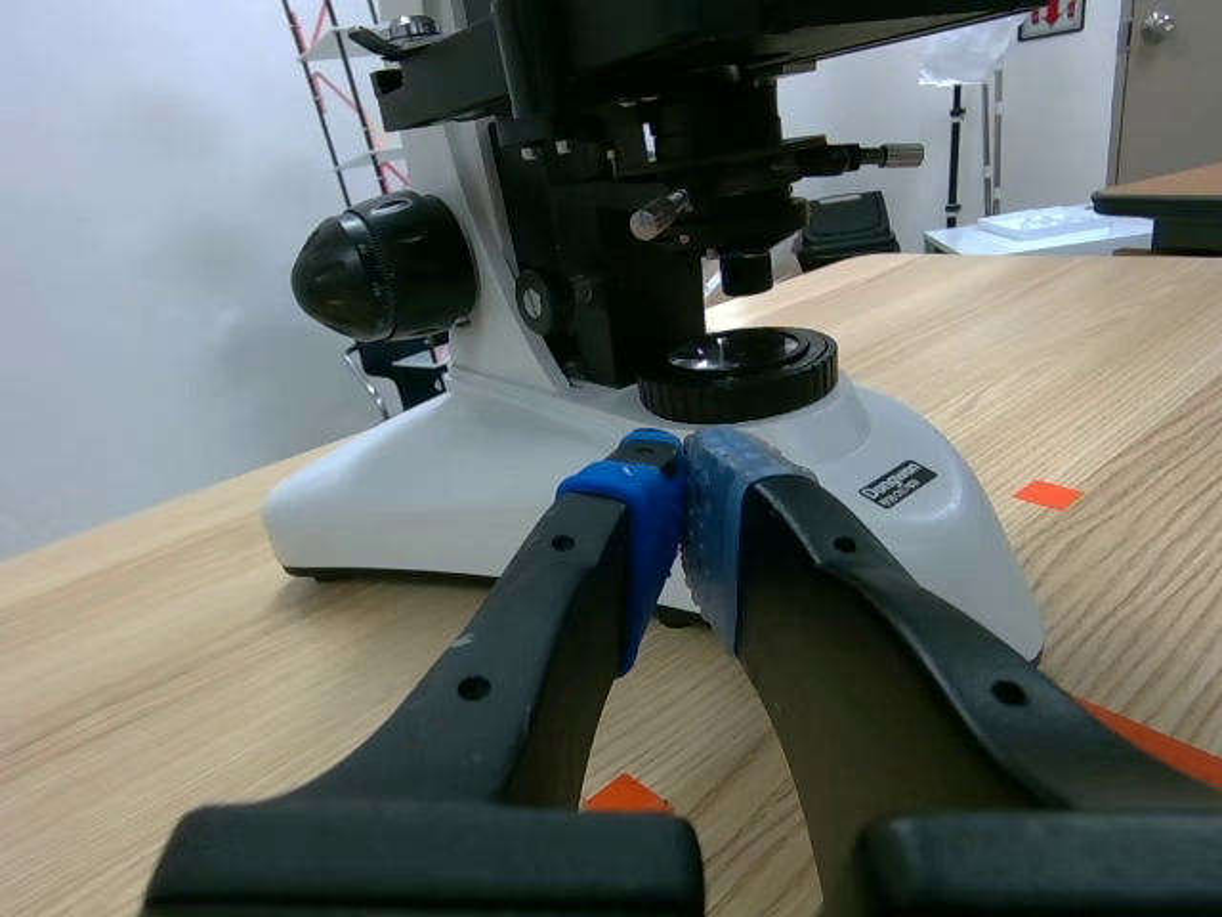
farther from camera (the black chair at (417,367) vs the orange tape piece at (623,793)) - the black chair
